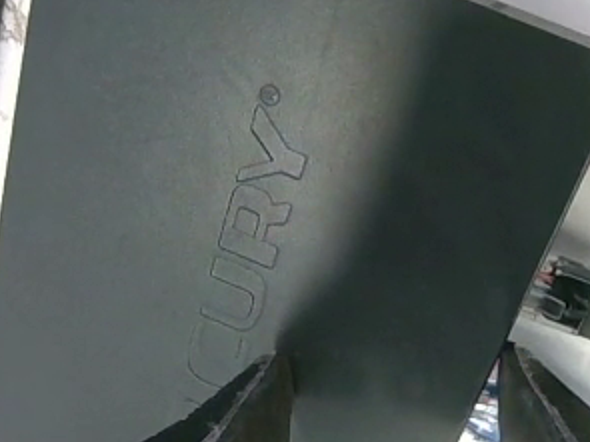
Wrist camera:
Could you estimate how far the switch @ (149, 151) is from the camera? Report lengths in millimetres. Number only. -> 146
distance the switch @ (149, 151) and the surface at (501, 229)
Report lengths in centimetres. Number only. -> 6.4
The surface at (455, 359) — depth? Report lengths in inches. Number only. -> 5.4
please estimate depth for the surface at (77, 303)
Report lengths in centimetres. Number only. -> 16.1
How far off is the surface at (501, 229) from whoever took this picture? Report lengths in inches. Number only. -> 5.1
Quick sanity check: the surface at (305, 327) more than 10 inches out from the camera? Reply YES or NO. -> NO
